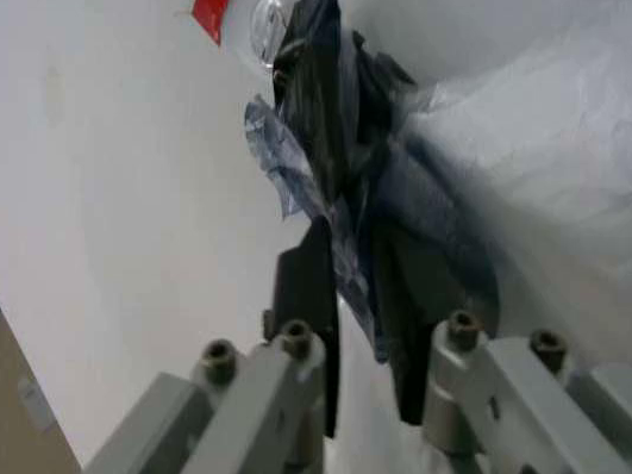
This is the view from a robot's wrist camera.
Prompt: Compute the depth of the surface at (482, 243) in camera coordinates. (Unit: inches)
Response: Depth: 4.7 in.

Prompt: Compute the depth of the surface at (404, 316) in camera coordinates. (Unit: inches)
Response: Depth: 3.9 in.

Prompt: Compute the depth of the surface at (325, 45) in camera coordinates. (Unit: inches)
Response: Depth: 5.0 in.

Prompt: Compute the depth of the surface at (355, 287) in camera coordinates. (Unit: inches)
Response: Depth: 5.2 in.

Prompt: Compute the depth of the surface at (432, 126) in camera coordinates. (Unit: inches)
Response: Depth: 4.9 in.

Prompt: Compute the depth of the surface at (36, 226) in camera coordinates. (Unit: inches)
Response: Depth: 19.7 in.

